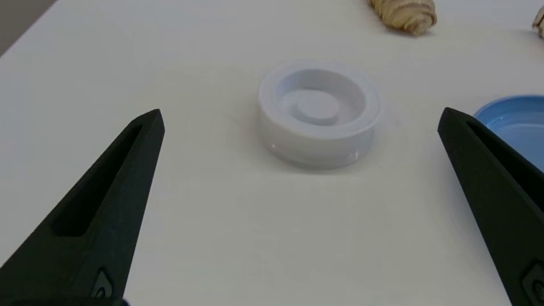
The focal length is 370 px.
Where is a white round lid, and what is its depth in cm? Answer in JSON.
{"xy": [317, 95], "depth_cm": 33.3}
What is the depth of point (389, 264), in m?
0.237
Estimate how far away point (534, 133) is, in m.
0.330
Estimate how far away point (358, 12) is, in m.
0.494
